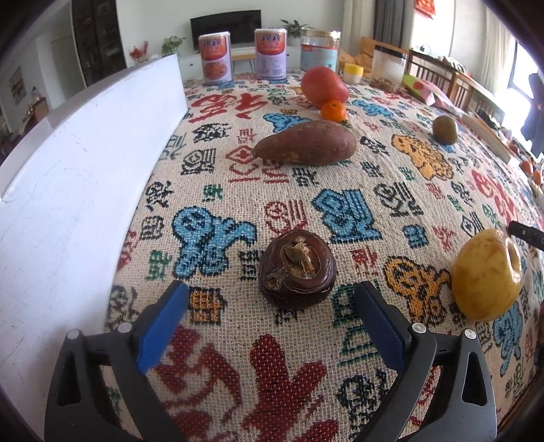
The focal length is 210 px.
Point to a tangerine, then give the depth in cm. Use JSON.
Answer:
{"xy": [333, 110], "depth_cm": 22.4}

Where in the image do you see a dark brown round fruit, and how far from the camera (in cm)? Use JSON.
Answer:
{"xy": [298, 270], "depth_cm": 9.9}

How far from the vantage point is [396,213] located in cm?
14.7

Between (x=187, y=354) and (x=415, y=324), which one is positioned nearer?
(x=415, y=324)

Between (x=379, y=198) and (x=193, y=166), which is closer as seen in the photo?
(x=379, y=198)

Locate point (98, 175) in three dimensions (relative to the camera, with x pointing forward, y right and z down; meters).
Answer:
(0.101, -0.113, -0.033)

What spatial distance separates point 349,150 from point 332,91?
123 millimetres

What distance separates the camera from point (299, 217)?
14.6cm

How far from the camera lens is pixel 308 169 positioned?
17.8 centimetres

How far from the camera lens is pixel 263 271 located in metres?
0.105

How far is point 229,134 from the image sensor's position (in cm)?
21.8

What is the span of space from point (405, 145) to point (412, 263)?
17.4 centimetres

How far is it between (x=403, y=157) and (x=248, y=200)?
0.607ft

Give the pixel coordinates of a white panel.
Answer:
[85,170]

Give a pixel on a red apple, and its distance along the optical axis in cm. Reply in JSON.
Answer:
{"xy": [323, 86], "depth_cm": 22.0}

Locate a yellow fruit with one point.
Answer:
(487,275)

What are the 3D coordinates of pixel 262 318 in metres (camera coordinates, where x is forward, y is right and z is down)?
(0.106, -0.004, 0.050)

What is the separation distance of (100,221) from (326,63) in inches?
18.80

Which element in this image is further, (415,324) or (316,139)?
(316,139)

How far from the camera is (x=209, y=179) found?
17.2cm

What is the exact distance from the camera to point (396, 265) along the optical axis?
121mm

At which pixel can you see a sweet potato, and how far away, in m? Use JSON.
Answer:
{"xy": [306, 146], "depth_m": 0.158}

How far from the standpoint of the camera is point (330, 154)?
161 mm
